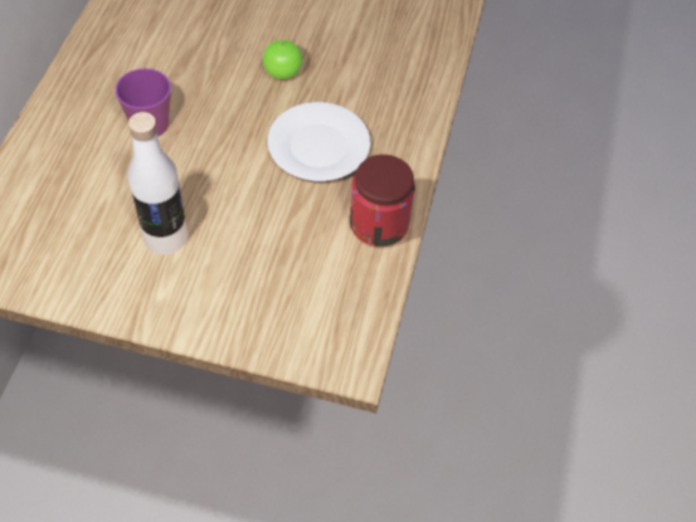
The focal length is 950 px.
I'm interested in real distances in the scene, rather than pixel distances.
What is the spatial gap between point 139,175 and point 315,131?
335 millimetres

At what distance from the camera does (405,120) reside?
141.9 centimetres

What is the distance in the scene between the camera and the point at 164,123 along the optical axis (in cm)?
136.6

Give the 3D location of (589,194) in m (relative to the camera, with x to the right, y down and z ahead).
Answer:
(0.575, -0.159, 2.256)

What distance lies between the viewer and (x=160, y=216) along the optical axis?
1.199 meters

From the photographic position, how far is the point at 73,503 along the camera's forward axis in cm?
179.5

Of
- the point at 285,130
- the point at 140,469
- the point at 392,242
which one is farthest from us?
the point at 140,469

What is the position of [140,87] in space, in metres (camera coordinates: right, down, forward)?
(-0.300, -0.251, 1.369)

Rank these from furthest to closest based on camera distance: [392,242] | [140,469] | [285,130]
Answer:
[140,469]
[285,130]
[392,242]

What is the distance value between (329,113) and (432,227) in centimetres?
82.2

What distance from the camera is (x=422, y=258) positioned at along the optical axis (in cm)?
213.5

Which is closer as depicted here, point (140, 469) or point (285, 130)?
point (285, 130)

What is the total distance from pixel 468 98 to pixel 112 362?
1.105 m

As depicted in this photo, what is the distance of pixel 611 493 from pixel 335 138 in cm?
94.7

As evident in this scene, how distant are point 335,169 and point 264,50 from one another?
23.0 cm

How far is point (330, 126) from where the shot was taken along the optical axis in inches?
55.15

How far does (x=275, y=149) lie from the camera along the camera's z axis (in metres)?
1.361

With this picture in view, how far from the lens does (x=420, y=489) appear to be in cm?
183.9

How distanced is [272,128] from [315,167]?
9.0cm

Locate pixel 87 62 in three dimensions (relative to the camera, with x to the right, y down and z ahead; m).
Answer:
(-0.401, -0.306, 1.457)

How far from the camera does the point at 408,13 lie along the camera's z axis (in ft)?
5.076
